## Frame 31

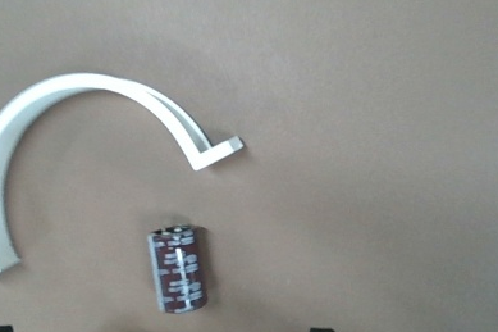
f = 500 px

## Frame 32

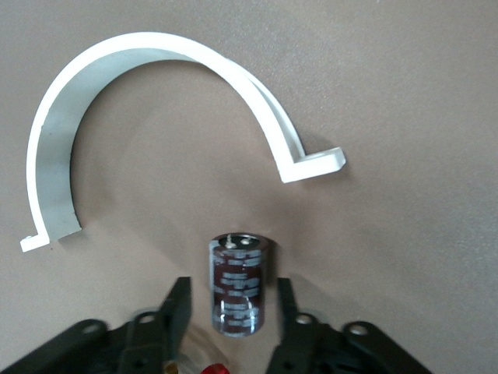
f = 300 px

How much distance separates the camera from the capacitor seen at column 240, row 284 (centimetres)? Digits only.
14.6

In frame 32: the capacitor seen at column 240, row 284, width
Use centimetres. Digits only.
2.7

